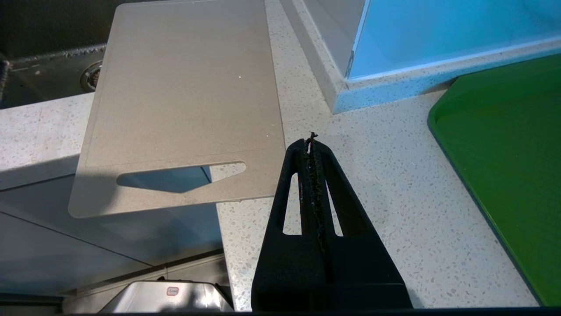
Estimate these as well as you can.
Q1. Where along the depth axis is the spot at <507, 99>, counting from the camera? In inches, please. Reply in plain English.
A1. The distance between the lens and the spot at <507, 99> is 15.7 in.

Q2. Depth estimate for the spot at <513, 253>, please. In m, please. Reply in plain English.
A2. The camera is separated from the spot at <513, 253> by 0.291 m.

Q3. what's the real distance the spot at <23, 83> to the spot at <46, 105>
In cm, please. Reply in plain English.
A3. The Euclidean distance from the spot at <23, 83> to the spot at <46, 105> measures 45.3 cm.

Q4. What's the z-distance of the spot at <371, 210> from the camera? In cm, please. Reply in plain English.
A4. Measured from the camera, the spot at <371, 210> is 32.0 cm away.

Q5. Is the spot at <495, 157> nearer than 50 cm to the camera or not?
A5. yes

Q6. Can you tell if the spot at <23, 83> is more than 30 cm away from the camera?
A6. yes

